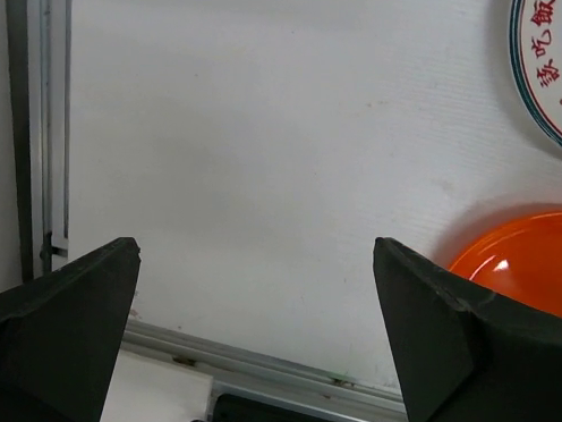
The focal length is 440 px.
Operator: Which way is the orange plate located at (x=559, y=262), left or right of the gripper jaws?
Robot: right
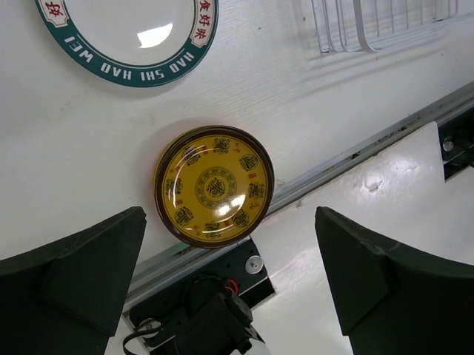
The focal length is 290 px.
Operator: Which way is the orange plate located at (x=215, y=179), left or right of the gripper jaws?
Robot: left
